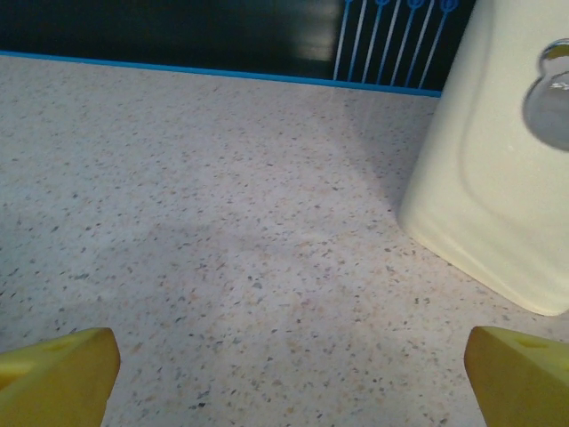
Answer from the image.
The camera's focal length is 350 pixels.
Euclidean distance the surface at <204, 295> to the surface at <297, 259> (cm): 6
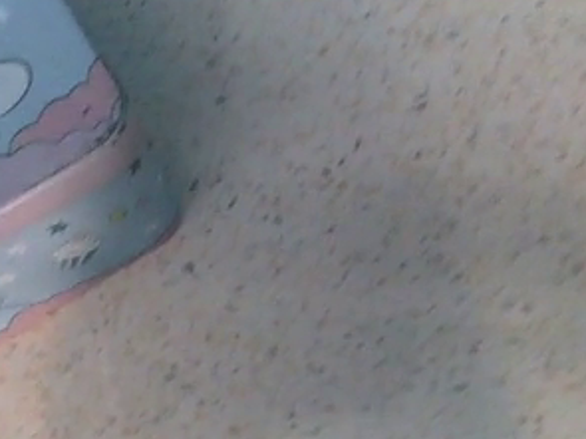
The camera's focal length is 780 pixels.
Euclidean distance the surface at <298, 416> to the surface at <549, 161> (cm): 12
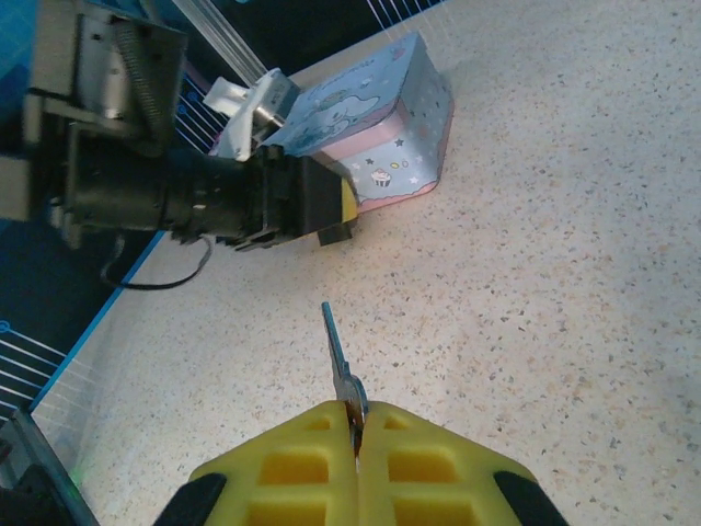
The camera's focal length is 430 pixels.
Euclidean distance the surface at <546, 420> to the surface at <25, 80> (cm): 81
